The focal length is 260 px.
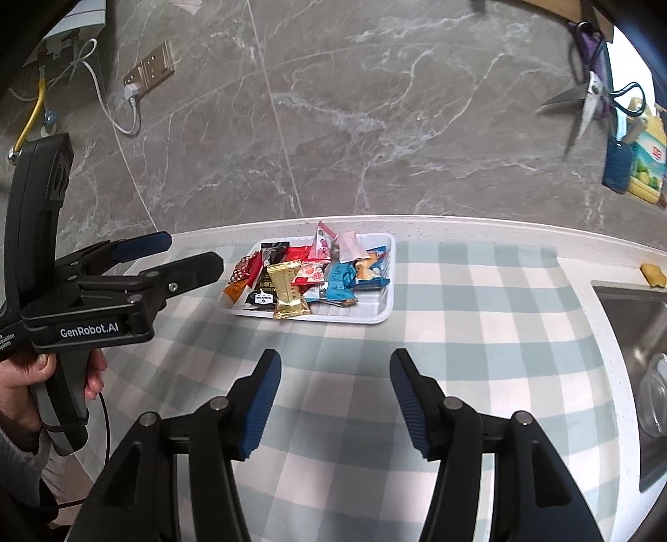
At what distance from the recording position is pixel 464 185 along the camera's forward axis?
1.191 feet

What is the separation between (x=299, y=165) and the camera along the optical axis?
0.408 metres

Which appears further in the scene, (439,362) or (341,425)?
(439,362)

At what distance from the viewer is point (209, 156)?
42.1 centimetres

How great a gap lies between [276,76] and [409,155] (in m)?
0.254

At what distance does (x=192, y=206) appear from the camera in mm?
517

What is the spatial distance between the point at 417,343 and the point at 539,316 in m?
0.206

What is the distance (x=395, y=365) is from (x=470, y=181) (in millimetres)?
379

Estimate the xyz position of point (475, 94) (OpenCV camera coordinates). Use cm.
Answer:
(21.1, -27.8, 25.1)

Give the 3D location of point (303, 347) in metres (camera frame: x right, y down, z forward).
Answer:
(-0.041, 0.089, 0.329)

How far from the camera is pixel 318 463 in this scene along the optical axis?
0.213m

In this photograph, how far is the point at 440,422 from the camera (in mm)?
70

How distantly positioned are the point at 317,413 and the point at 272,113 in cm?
44.9

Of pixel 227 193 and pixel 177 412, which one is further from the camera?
pixel 227 193

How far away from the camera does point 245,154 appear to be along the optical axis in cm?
40.8

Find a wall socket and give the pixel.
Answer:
(148, 69)

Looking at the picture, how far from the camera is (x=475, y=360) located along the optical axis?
0.266 meters
